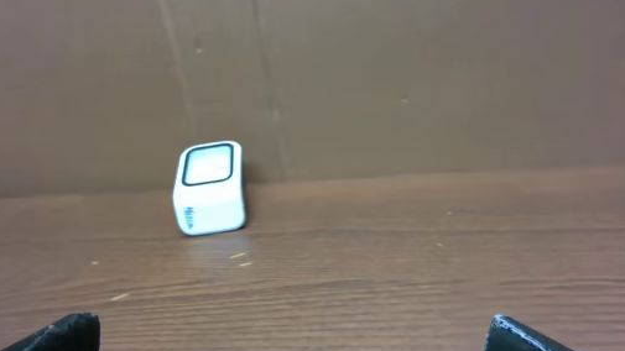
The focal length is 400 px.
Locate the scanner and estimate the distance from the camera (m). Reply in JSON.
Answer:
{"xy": [209, 188], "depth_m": 0.516}

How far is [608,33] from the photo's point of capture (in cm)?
51.3

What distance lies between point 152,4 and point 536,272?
0.598 meters

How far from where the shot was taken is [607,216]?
45.4cm

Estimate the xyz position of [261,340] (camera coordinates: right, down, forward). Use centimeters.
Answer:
(-4.5, 14.5, 34.4)

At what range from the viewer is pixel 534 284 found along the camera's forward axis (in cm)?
37.1

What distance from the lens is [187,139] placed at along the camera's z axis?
66.5 centimetres

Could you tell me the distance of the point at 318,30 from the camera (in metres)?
0.565

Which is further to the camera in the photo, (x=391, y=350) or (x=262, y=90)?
(x=262, y=90)

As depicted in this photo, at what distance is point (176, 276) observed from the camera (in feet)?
1.470

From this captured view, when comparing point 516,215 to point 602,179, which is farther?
point 602,179

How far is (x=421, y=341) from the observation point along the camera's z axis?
0.325 m

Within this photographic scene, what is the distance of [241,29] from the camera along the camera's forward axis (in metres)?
0.581

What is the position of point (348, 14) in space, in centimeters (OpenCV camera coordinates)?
(4.8, -21.8, 55.2)

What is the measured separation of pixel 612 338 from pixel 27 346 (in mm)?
377

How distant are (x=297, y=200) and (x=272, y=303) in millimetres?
222

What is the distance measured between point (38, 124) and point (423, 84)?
2.189ft

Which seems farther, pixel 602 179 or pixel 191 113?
pixel 191 113
